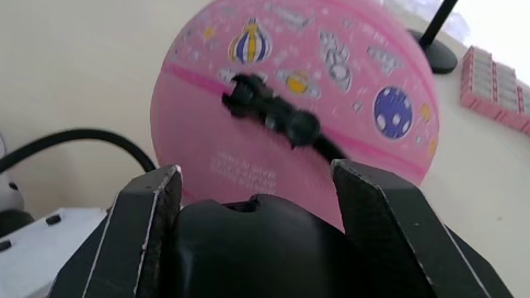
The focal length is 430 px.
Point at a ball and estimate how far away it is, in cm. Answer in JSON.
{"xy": [322, 45], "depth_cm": 20.4}
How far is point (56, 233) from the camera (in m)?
0.171
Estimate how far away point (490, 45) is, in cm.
71.9
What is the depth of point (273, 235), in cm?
7.5
